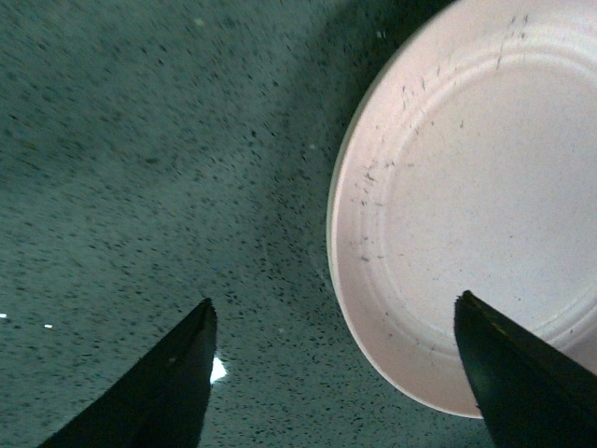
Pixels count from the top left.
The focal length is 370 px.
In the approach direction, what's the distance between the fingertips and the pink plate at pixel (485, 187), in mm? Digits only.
110
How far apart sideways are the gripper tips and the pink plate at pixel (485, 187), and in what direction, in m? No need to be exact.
0.09 right
